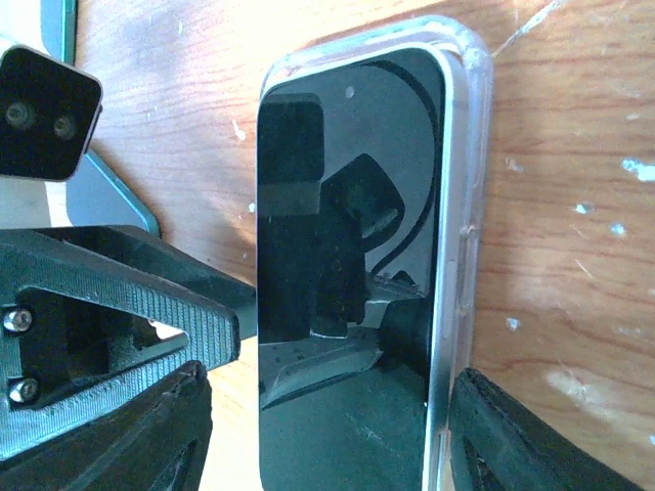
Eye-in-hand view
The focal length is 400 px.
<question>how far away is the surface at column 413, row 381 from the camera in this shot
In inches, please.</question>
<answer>3.8 inches.</answer>
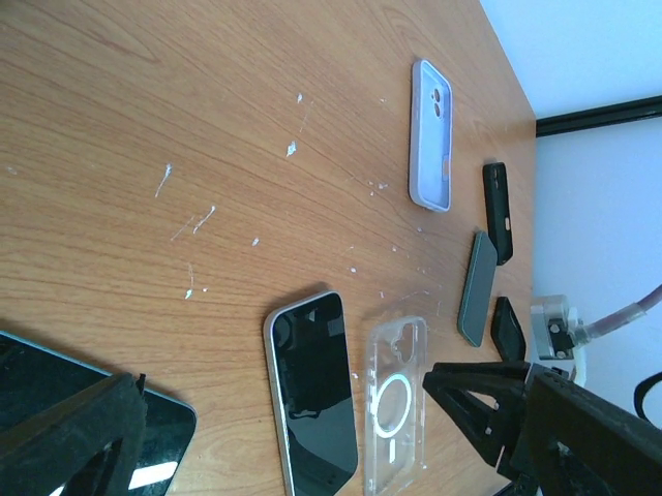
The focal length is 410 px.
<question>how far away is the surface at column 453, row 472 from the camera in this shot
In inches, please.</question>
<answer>18.8 inches.</answer>
